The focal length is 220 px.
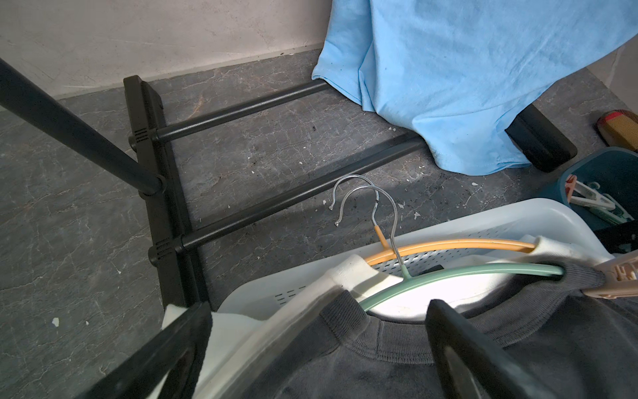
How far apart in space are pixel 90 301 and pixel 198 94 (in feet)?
1.01

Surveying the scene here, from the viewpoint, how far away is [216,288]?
0.887 ft

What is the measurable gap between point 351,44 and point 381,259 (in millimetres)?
322

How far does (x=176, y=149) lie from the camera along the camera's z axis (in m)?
0.34

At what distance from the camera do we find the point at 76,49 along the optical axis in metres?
0.34

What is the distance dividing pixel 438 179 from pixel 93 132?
1.345 ft

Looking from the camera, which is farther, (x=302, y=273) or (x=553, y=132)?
(x=553, y=132)

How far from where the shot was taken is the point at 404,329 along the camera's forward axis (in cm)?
17.1

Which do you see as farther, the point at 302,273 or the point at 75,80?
the point at 75,80

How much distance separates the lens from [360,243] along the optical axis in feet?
0.98

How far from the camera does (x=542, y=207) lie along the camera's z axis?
216 millimetres

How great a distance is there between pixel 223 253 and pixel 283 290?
0.15 metres

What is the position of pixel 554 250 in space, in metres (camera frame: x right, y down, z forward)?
(0.189, 0.045, 0.178)

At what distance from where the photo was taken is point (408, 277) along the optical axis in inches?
6.60

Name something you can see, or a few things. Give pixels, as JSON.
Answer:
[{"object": "green hanger", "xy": [449, 273]}]

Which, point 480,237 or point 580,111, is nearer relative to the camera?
point 480,237

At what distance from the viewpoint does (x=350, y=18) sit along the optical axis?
1.062 feet

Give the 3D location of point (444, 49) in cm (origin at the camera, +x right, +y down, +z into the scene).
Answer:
(16.8, -17.6, 29.8)
